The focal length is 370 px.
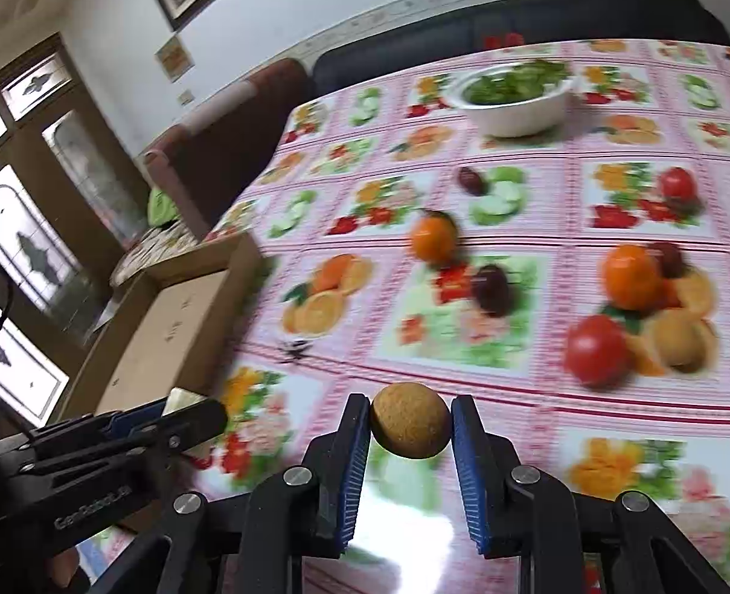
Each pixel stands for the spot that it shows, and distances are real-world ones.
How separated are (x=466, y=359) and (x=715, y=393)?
141 mm

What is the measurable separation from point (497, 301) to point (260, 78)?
70.97 inches

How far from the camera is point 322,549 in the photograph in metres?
0.064

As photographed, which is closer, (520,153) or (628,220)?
(628,220)

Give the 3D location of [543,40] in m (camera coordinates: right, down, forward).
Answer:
(0.611, -0.946, 0.997)

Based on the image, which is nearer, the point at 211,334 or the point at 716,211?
the point at 716,211

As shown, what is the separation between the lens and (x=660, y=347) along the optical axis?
0.140 metres

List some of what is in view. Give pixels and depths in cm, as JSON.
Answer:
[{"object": "small brown round fruit", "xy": [410, 421], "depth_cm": 10.6}]

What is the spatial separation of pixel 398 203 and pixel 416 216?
3.4 centimetres

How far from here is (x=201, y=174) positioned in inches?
52.67

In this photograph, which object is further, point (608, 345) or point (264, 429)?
point (264, 429)

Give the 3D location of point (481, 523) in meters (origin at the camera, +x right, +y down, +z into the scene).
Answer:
(0.023, 0.047, 0.065)

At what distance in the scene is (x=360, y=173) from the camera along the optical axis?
43.4 centimetres

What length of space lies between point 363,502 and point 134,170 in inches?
143.51

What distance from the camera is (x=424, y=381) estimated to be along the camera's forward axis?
0.670 feet

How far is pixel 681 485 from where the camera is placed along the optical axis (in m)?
0.099

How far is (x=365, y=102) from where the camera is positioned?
0.542 metres

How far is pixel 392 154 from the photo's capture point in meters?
0.437
